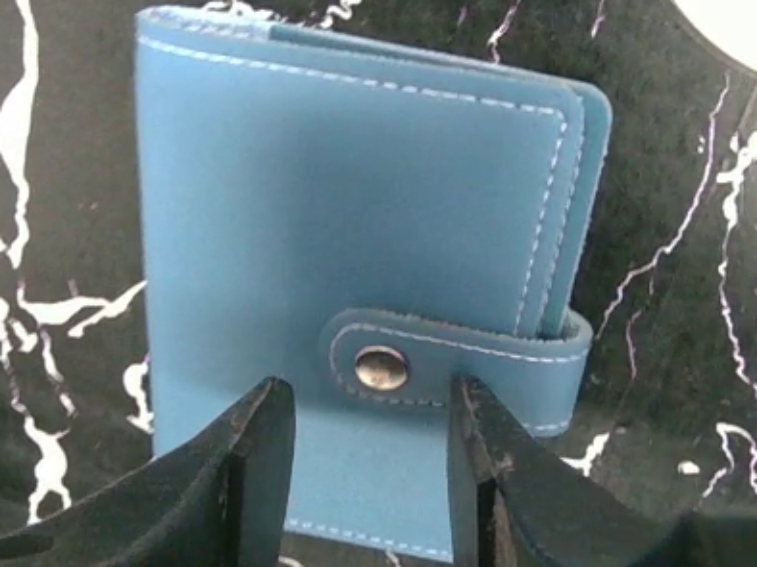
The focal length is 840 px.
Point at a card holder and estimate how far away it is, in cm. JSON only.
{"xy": [369, 173], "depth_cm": 13.3}
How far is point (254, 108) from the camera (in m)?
0.130
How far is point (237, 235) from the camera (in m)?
0.142
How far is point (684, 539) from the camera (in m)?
0.039
